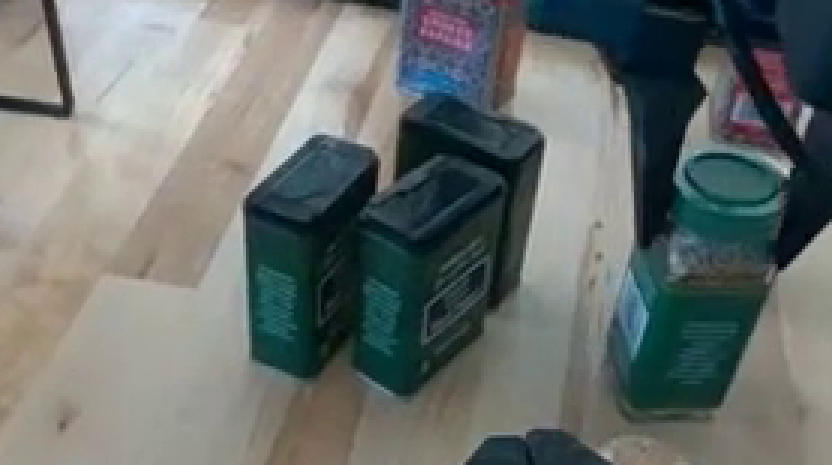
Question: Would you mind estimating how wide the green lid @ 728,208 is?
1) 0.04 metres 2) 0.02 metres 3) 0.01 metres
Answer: 1

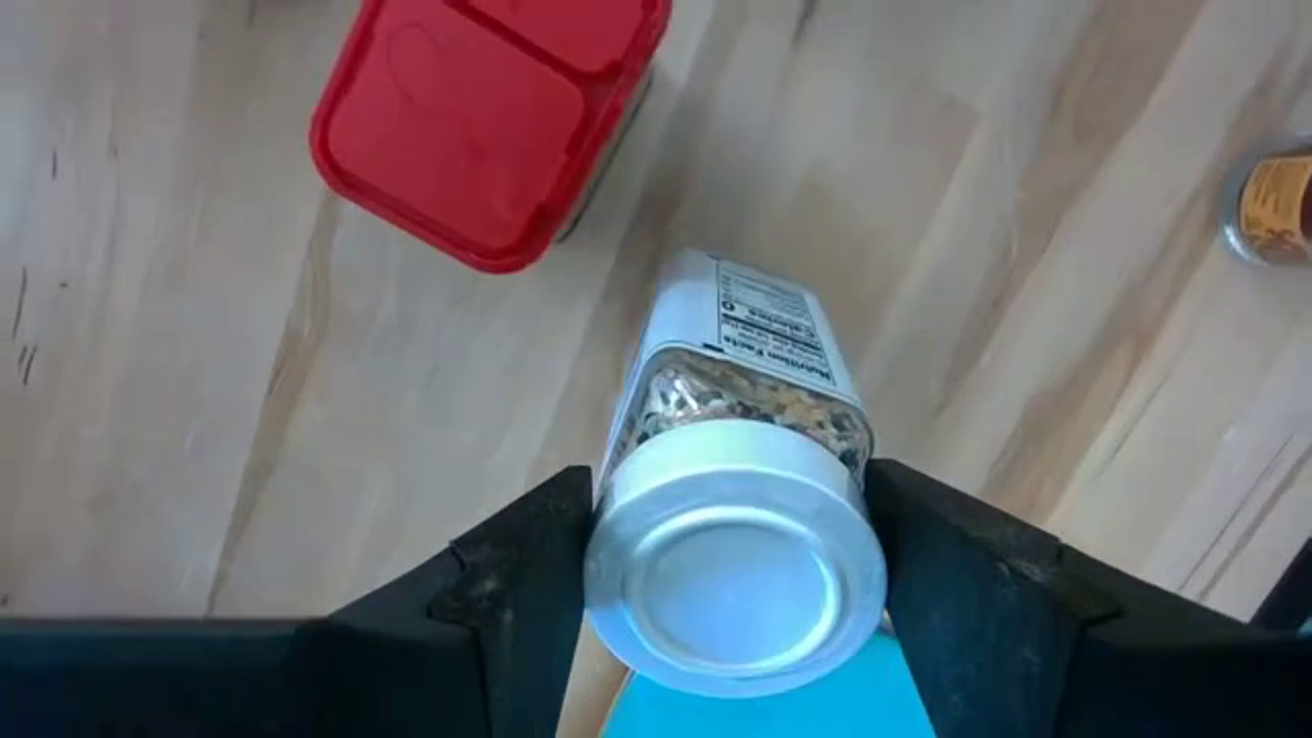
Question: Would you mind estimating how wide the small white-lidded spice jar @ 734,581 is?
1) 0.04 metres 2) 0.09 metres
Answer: 1

